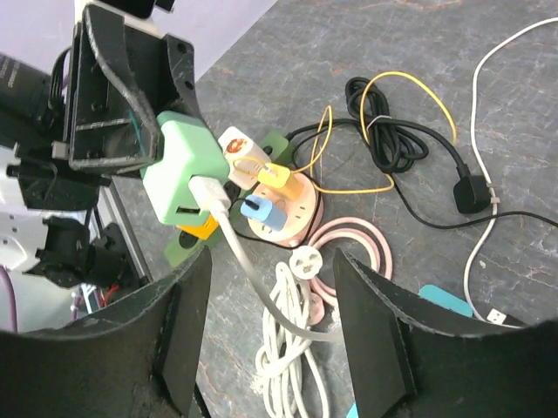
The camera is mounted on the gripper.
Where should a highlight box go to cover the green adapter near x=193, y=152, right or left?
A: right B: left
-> B
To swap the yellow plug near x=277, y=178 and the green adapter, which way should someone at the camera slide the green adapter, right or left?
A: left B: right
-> B
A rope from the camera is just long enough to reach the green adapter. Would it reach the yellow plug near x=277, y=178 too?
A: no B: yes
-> A
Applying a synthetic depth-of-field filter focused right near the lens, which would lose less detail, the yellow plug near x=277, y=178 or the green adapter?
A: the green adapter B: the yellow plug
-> A
